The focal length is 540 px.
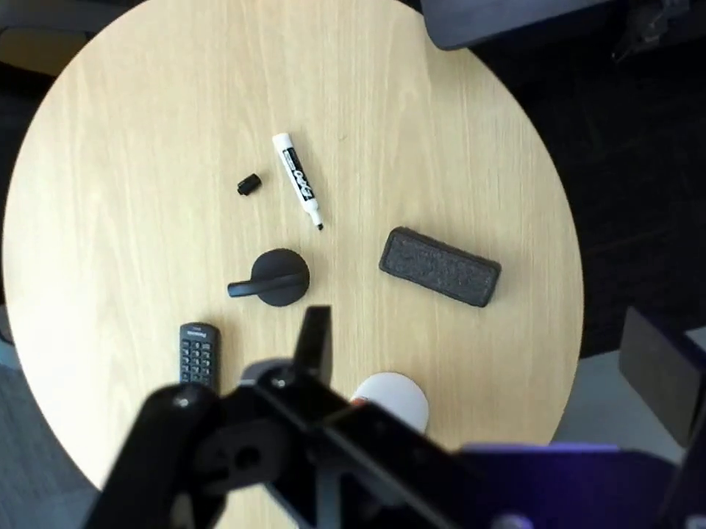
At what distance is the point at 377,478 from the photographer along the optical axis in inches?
3.21

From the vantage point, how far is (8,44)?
2.739 feet

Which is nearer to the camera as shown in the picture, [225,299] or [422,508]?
[422,508]

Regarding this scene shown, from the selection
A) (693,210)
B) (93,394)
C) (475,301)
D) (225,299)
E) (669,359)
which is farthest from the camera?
(693,210)

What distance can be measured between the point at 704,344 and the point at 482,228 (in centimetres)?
76.1

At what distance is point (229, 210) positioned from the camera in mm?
660

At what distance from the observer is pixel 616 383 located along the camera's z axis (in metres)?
1.06

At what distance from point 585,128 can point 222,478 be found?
1.26m

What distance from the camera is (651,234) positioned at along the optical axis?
1189 mm

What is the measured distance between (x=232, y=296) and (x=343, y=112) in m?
0.24

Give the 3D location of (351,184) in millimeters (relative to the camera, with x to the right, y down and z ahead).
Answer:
(-2, -92, 615)

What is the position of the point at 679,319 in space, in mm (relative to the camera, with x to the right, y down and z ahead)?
(738, 124, 1191)

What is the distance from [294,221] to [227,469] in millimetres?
537

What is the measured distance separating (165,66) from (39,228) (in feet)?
0.93

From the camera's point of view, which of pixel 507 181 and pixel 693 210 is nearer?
pixel 507 181

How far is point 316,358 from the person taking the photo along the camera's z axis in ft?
0.42

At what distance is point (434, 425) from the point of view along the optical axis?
2.064 feet

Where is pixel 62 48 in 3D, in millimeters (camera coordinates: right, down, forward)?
(-466, -348, 889)

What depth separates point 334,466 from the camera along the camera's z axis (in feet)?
0.30

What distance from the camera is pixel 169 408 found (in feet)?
0.34

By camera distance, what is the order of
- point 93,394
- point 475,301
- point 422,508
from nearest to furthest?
point 422,508 < point 475,301 < point 93,394

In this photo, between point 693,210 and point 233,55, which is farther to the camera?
point 693,210

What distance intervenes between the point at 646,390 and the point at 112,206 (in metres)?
0.69
